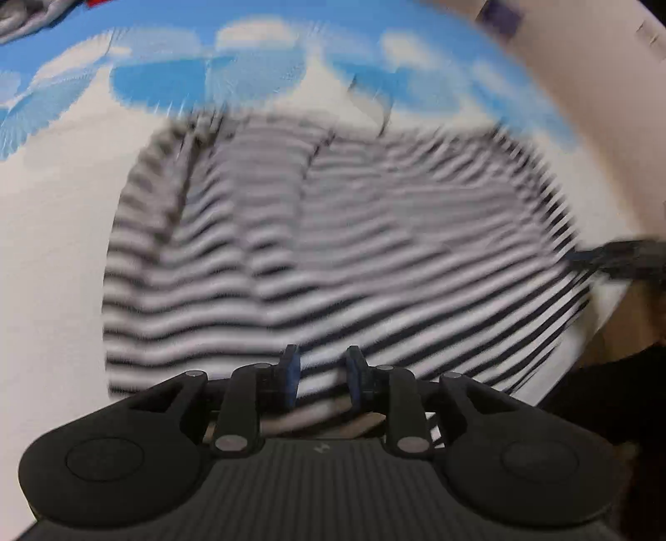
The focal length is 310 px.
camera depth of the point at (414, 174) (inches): 11.8
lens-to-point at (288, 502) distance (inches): 1.7
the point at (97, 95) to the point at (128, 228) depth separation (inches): 1.5
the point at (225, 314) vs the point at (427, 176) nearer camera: point at (225, 314)
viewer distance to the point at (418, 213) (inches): 10.6
